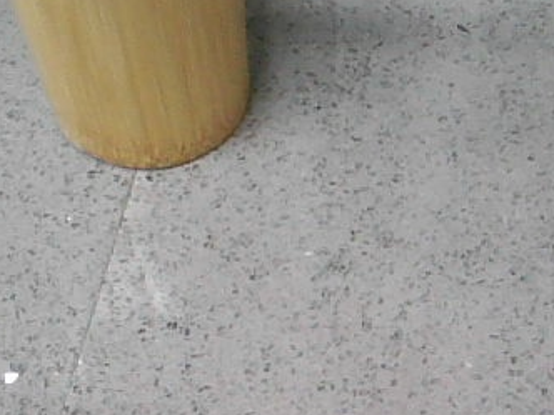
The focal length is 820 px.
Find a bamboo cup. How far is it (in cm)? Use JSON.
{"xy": [129, 37], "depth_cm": 26.6}
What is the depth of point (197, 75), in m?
0.293
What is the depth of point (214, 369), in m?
0.285
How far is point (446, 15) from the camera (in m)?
0.367
